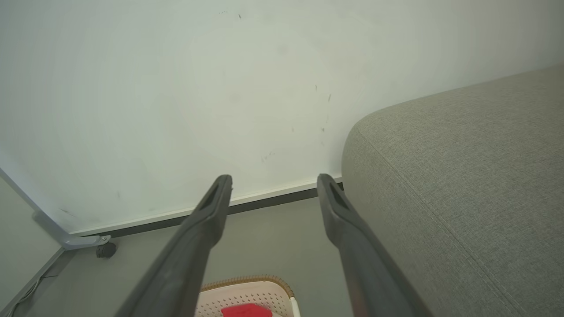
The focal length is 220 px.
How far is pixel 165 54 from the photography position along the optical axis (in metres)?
0.521

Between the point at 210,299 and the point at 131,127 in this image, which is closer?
the point at 210,299

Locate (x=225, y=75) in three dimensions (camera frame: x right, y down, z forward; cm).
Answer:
(-15.0, -26.5, 55.3)

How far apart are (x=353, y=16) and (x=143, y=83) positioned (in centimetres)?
55.9

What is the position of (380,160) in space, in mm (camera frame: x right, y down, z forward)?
(170, -26, 366)

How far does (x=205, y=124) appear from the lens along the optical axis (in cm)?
62.4

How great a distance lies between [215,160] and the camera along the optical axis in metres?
0.690

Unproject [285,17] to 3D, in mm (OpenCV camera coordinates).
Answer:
(7, -373, 487)

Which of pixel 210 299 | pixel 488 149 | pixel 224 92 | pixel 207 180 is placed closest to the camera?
pixel 488 149

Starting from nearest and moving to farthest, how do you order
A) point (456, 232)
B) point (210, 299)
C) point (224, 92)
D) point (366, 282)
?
point (366, 282)
point (456, 232)
point (210, 299)
point (224, 92)

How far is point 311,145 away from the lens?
0.672 meters

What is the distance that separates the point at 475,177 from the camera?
0.247 meters

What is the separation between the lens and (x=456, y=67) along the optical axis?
55.0 centimetres

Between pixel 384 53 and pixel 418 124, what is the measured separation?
281mm

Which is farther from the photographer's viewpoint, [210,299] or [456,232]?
[210,299]

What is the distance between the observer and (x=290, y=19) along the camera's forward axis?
48.9cm

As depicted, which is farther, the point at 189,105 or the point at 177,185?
the point at 177,185

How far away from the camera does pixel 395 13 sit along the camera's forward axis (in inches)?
19.05

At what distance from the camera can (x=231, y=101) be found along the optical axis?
23.21 inches

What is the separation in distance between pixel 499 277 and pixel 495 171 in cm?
12.6

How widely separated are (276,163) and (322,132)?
0.588 ft

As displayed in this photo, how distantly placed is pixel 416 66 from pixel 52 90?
998 millimetres

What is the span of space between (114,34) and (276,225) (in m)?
0.687
